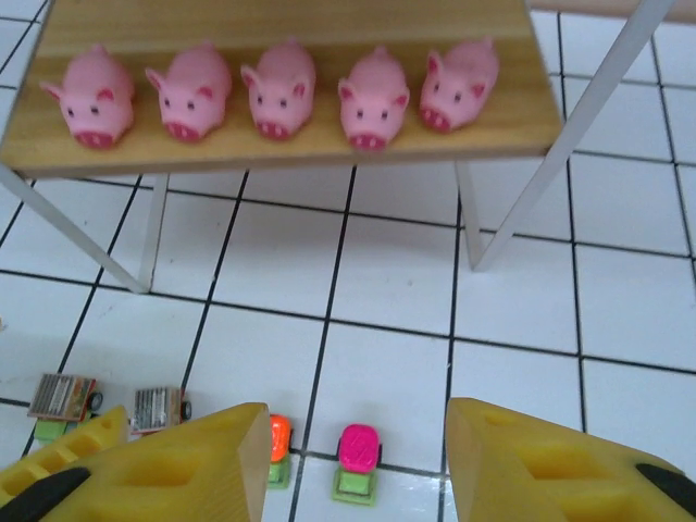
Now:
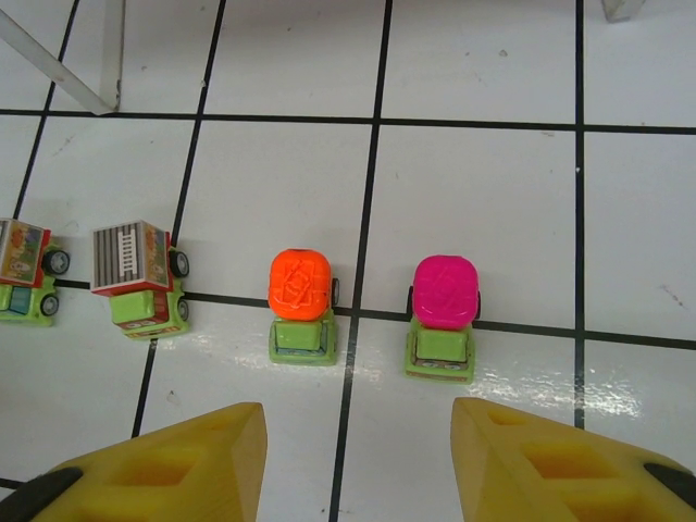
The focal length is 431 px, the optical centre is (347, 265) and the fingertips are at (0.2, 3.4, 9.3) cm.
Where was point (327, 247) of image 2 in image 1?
[288, 406]
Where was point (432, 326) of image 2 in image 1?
[349, 470]
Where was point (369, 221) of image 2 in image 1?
[317, 389]
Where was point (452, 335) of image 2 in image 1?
[361, 476]
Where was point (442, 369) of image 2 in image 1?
[354, 498]
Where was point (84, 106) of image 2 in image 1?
[125, 285]
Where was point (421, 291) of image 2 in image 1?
[344, 448]
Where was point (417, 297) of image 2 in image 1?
[342, 450]
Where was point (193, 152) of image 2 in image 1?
[201, 327]
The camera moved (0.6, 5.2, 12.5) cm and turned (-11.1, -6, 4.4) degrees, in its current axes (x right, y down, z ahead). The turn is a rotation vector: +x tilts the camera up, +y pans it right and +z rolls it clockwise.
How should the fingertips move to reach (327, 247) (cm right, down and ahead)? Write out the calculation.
Same point in image 1: (288, 406)
Lens distortion: small
Without the rotation = (288, 406) rotated by (11.1, 6, -4.4) degrees = (342, 320)
Parallax in y = 320 - 247 = 73 px
Pixels from centre = 320 - 265 = 55 px
Depth = (focal length * move down - pixels from centre * move ahead) / parallax = (431 * 5.2 - 55 * 12.5) / 73 = (2241.2 - 687.5) / 73 = 1553.7 / 73 = 21.3 cm
Right of the camera = (x - centre x) * depth / focal length = (327 - 347) * 21.3 / 431 = -1.0 cm
Down from the camera = (y - centre y) * depth / focal length = (247 - 265) * 21.3 / 431 = -0.9 cm
From the fingertips = (right, down, depth) - fingertips = (-1.0, -0.9, 21.3) - (0.2, 3.4, 9.3) = (-1.2, -4.3, 12.0) cm
If I closed now, would that point be between the fingertips? no
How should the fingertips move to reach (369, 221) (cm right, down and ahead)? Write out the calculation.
Same point in image 1: (317, 389)
Lens distortion: small
Without the rotation = (317, 389) rotated by (11.1, 6, -4.4) degrees = (369, 302)
Parallax in y = 302 - 221 = 81 px
Pixels from centre = 302 - 265 = 37 px
Depth = (focal length * move down - pixels from centre * move ahead) / parallax = (431 * 5.2 - 37 * 12.5) / 81 = (2241.2 - 462.5) / 81 = 1778.7 / 81 = 22.0 cm
Right of the camera = (x - centre x) * depth / focal length = (369 - 347) * 22.0 / 431 = 1.1 cm
Down from the camera = (y - centre y) * depth / focal length = (221 - 265) * 22.0 / 431 = -2.2 cm
From the fingertips = (right, down, depth) - fingertips = (1.1, -2.2, 22.0) - (0.2, 3.4, 9.3) = (0.9, -5.6, 12.7) cm
If I closed now, would that point be between the fingertips? no
